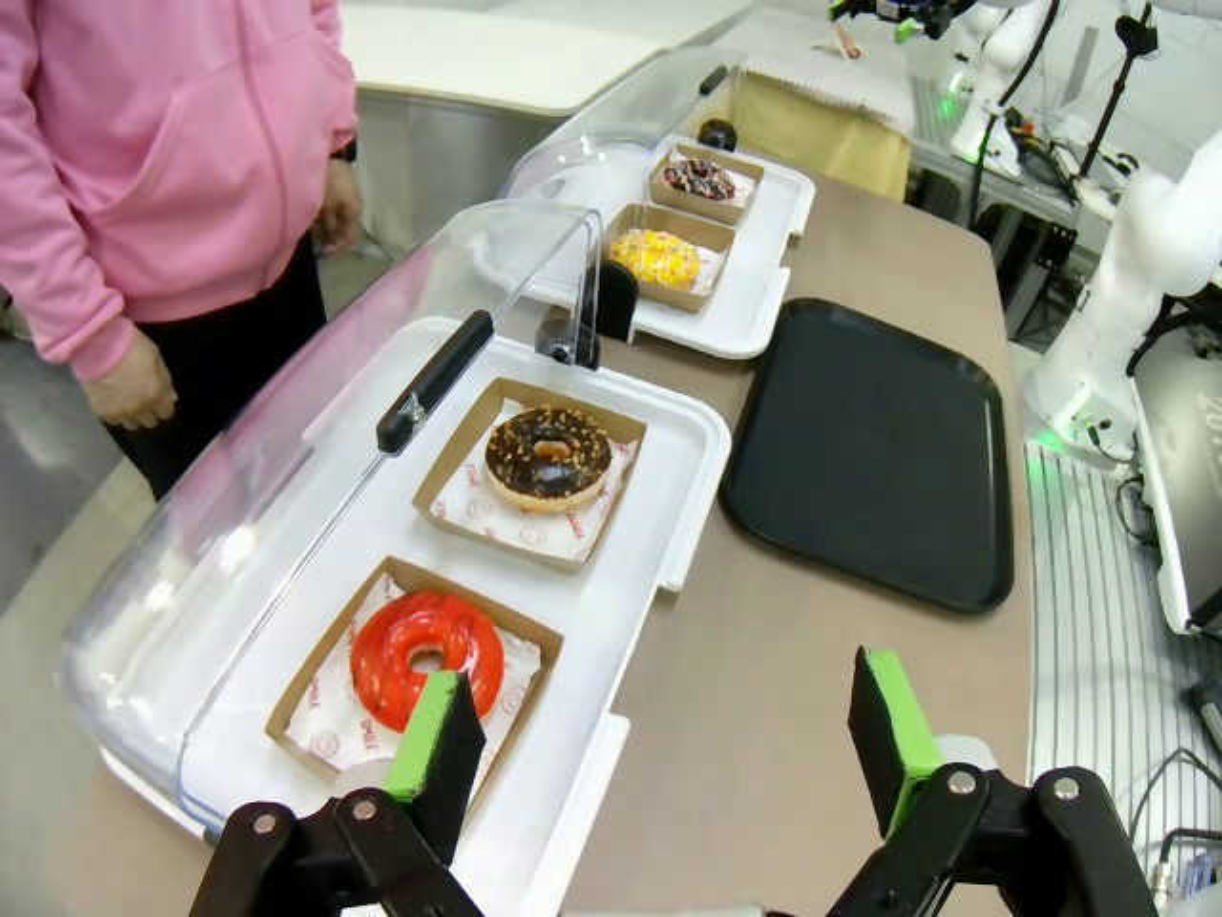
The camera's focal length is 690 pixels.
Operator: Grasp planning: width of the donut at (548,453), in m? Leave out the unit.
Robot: 0.092
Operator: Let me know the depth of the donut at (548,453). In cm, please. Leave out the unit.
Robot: 51.3
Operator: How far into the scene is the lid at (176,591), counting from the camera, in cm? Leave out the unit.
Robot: 25.0
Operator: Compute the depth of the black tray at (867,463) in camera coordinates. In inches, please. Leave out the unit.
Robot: 23.3
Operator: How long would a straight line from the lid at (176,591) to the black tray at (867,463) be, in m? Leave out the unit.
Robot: 0.540
